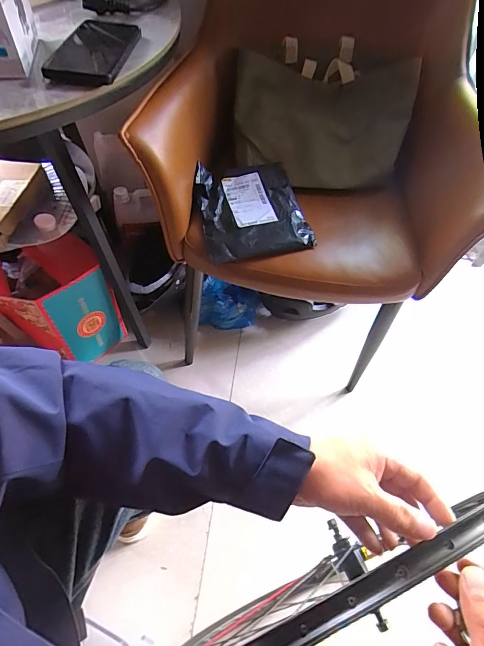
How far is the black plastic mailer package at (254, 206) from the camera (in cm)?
67.9
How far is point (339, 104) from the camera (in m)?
0.717
